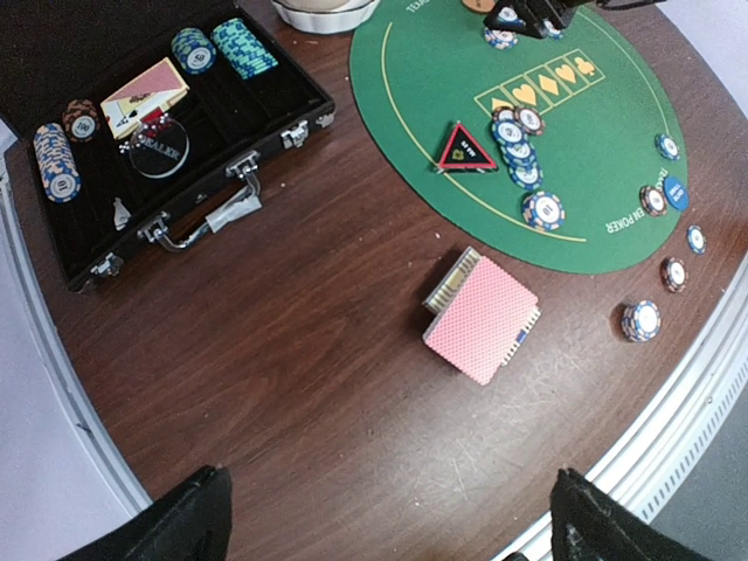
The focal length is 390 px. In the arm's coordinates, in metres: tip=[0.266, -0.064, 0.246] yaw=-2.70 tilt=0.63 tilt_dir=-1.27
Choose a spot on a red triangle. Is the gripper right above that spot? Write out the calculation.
Red triangle: at (466, 147)
Going straight down, the gripper lands at: (358, 409)
Offset right in the picture ≈ 0.101 m
Offset up in the picture ≈ 0.247 m
Picture right, in the arm's axes = (cos(yaw), sin(yaw)) = (cos(-2.70), sin(-2.70)) = (-0.904, -0.427)
Picture up, in the arm's axes = (-sin(yaw), cos(yaw)) = (0.427, -0.904)
Move = offset right × picture right + offset up × picture up = 0.101 × (-0.904, -0.427) + 0.247 × (0.427, -0.904) = (0.014, -0.266) m
Goal = tip + move = (0.266, -0.064) + (0.014, -0.266) = (0.280, -0.330) m
Length of the move = √(0.014² + (-0.266)²) = 0.266 m
Lined up (within 0.02 m)? 0.266 ≥ 0.02, so no
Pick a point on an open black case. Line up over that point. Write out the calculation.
Open black case: at (140, 129)
Going straight down, the gripper lands at: (358, 409)
Offset right in the picture ≈ -0.223 m
Offset up in the picture ≈ 0.250 m
Picture right, in the arm's axes = (cos(yaw), sin(yaw)) = (cos(-2.70), sin(-2.70)) = (-0.904, -0.427)
Picture up, in the arm's axes = (-sin(yaw), cos(yaw)) = (0.427, -0.904)
Move = offset right × picture right + offset up × picture up = -0.223 × (-0.904, -0.427) + 0.250 × (0.427, -0.904) = (0.308, -0.131) m
Goal = tip + move = (0.266, -0.064) + (0.308, -0.131) = (0.574, -0.195) m
Length of the move = √(0.308² + (-0.131)²) = 0.335 m
Already lined up (within 0.02 m)? 0.335 ≥ 0.02, so no
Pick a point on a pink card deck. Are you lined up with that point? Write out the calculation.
Pink card deck: at (480, 317)
Going straight down, the gripper lands at: (358, 409)
Offset right in the picture ≈ 0.098 m
Offset up in the picture ≈ 0.076 m
Picture right, in the arm's axes = (cos(yaw), sin(yaw)) = (cos(-2.70), sin(-2.70)) = (-0.904, -0.427)
Picture up, in the arm's axes = (-sin(yaw), cos(yaw)) = (0.427, -0.904)
Move = offset right × picture right + offset up × picture up = 0.098 × (-0.904, -0.427) + 0.076 × (0.427, -0.904) = (-0.056, -0.111) m
Goal = tip + move = (0.266, -0.064) + (-0.056, -0.111) = (0.210, -0.175) m
Length of the move = √((-0.056)² + (-0.111)²) = 0.124 m
Lined up (within 0.02 m)? 0.124 ≥ 0.02, so no
